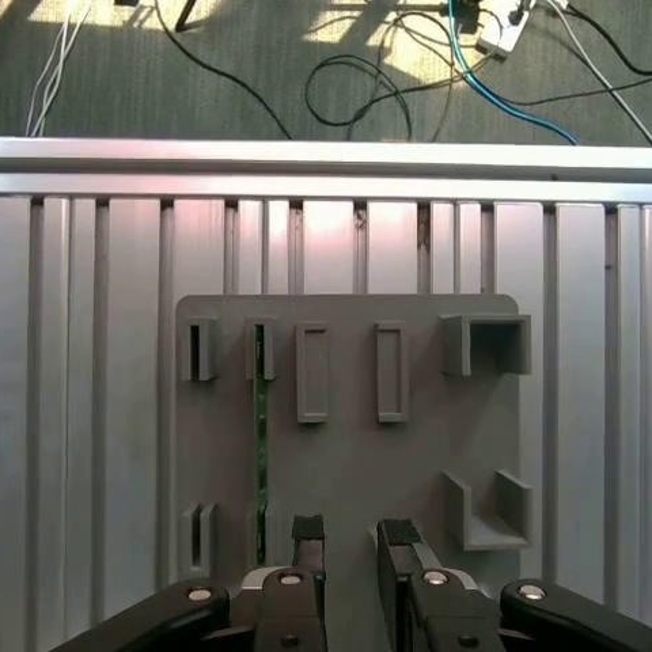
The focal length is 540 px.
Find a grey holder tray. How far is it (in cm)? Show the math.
Position in the image: (393, 390)
Edge pixels: (174, 472), (518, 472)
Size in the image = 518 - 174 = 344 px
Real size: about 20.7 cm
Depth = focal length * real size / size in the image = 540 * 20.7 / 344 = 32.5 cm
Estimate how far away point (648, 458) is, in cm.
33.3
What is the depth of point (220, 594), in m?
0.10
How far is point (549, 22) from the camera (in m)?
1.20
